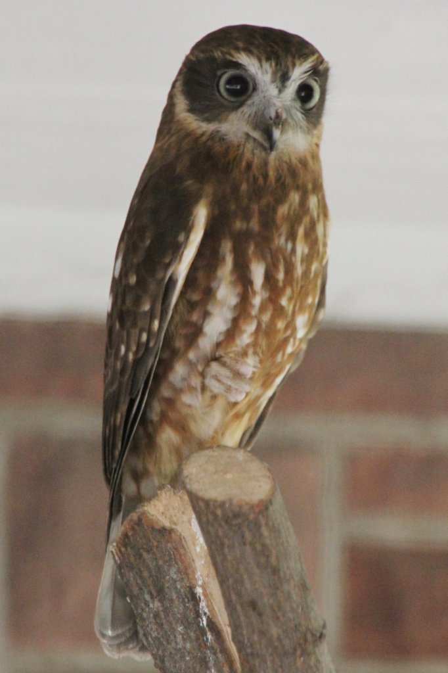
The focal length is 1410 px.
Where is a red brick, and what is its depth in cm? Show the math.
Pixel: (54, 541)
Edges: (50, 648), (58, 444)
Size in the image = √((58 − 50)² + (648 − 444)²) = 204 px
True size ≈ 12.3 cm
Depth = focal length × true size / size in the image = 1410 × 12.3 / 204 = 85.0 cm
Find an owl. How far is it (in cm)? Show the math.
Pixel: (213, 271)
Edges: (109, 652), (278, 30)
Size in the image = √((278 − 109)² + (652 − 30)²) = 645 px
True size ≈ 28.1 cm
Depth = focal length × true size / size in the image = 1410 × 28.1 / 645 = 61.4 cm
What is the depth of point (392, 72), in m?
0.713
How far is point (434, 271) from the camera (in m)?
0.850
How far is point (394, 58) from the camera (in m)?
0.702
